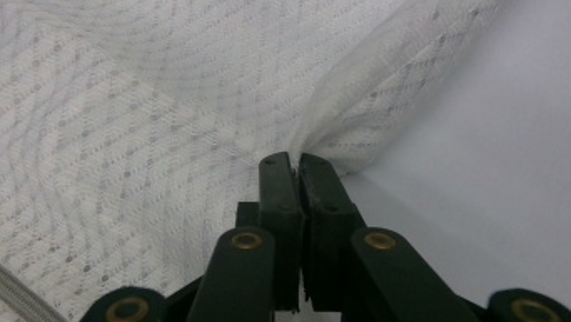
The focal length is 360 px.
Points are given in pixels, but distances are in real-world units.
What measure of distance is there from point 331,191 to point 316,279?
2.0 cm

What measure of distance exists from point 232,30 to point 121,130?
6.2 centimetres

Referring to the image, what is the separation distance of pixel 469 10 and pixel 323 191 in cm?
7.9

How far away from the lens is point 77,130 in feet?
0.46

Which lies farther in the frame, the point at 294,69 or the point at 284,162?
the point at 294,69

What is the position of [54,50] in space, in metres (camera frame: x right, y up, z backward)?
(-0.097, 0.046, -0.145)

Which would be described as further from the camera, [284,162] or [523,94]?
[523,94]

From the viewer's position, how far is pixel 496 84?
138 millimetres

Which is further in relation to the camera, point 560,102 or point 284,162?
point 560,102

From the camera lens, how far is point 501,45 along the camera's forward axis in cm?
13.5

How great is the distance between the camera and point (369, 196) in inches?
4.76

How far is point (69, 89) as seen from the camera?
0.470 ft

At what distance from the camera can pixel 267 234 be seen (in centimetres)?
7.3

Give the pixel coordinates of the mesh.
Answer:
(114,87)

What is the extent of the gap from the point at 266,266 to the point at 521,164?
0.364ft

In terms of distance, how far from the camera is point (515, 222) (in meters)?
0.13

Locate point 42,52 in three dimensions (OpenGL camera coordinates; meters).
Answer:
(-0.102, 0.046, -0.144)

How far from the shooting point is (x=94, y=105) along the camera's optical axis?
14.3cm
